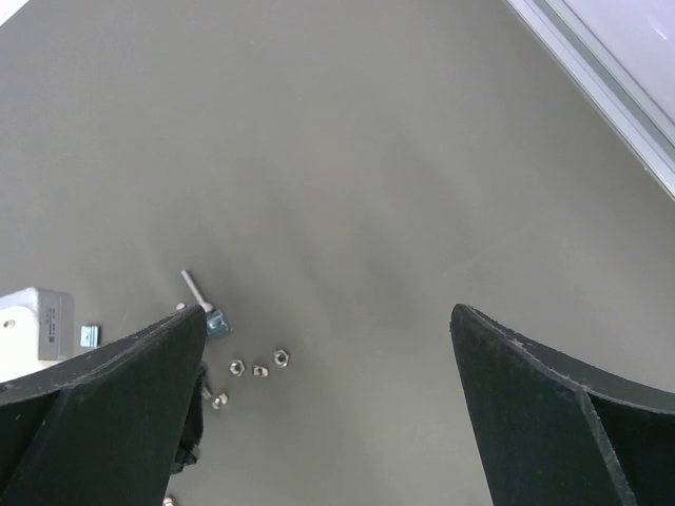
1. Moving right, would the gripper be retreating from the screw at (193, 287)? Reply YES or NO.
YES
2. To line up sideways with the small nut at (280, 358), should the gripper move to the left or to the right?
left
